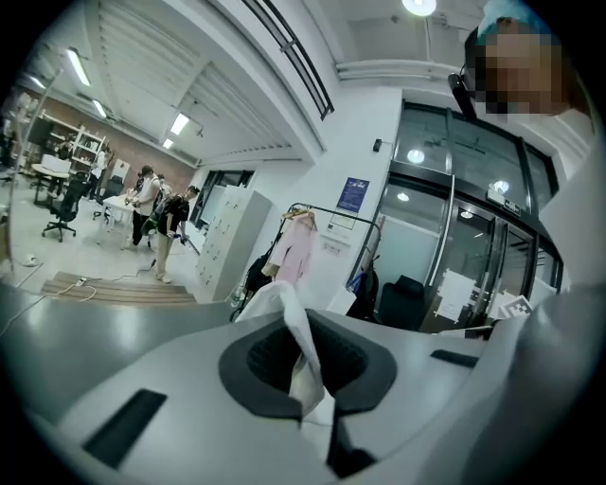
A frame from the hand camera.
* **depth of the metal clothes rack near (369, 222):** 120.1 cm
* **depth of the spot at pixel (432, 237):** 149.3 cm
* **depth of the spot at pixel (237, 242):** 206.3 cm
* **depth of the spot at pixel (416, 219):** 168.4 cm
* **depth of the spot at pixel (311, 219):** 153.5 cm
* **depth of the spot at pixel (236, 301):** 171.5 cm
